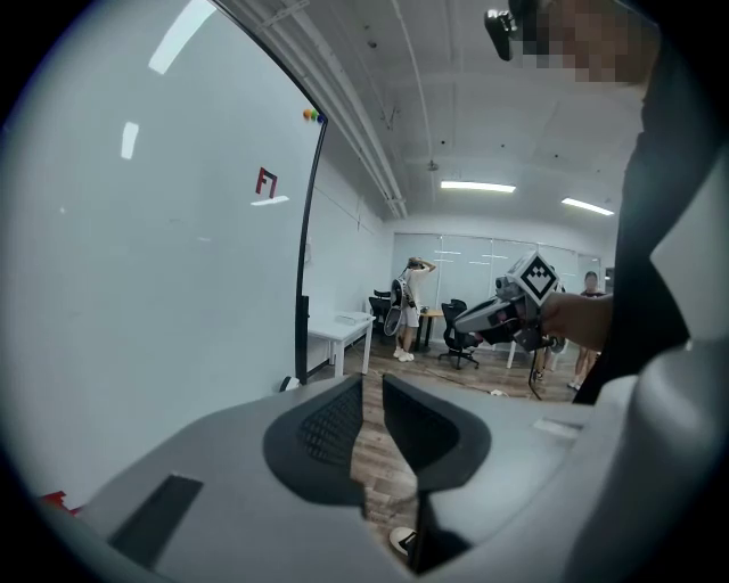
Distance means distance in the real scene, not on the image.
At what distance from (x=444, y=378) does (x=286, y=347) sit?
93.34 inches

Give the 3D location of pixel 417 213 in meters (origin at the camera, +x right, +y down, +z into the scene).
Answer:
(1.179, -1.772, 3.706)

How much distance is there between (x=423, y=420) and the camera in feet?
0.230

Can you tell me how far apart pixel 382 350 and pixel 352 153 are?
10.841 ft

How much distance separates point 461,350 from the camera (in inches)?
100.57

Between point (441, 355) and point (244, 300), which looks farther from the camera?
point (441, 355)

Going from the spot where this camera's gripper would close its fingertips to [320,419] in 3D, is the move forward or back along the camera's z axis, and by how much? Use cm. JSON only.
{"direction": "back", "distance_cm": 4.4}

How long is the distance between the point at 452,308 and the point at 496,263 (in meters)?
1.747

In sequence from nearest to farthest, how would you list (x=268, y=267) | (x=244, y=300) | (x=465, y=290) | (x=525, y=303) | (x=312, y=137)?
(x=525, y=303) < (x=244, y=300) < (x=268, y=267) < (x=312, y=137) < (x=465, y=290)

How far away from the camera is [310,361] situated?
6.183 feet

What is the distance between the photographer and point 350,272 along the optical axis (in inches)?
103.29

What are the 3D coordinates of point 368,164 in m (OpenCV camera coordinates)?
(0.027, -1.702, 2.031)

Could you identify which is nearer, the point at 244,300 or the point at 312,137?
the point at 244,300

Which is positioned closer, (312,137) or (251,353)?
(251,353)

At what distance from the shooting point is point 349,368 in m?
2.196

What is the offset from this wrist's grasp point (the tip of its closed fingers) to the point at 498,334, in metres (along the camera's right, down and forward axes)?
(0.238, 0.030, 0.161)

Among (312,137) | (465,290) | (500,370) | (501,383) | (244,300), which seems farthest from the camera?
(465,290)

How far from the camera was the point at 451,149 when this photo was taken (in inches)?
88.71

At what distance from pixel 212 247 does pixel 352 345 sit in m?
2.885

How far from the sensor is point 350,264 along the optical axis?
2.606m

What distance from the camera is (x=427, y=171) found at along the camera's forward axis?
2.914 meters

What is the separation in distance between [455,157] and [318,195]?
8.296 ft

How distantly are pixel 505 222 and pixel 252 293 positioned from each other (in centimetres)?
447.8

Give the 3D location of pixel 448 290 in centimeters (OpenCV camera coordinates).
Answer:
(174.1, 2.3, 346.4)

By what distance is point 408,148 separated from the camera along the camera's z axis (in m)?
2.409

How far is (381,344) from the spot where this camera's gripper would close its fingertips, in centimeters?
321.7

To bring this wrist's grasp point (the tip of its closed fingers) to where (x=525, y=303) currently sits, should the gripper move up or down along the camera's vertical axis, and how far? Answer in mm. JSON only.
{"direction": "up", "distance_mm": 31}
